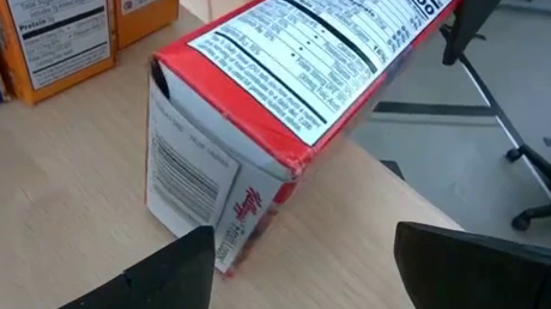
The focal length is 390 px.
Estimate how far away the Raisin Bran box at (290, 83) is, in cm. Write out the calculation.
Real size ≈ 4.2 cm
Edge pixels: (216, 20), (343, 127)
Size in pixels = sqrt((343 - 216)^2 + (127 - 20)^2) = 166 px
Distance = focal length * real size / size in pixels = 390 * 4.2 / 166 = 9.9 cm
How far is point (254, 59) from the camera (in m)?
0.094
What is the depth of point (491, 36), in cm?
224.4
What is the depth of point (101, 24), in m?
0.162
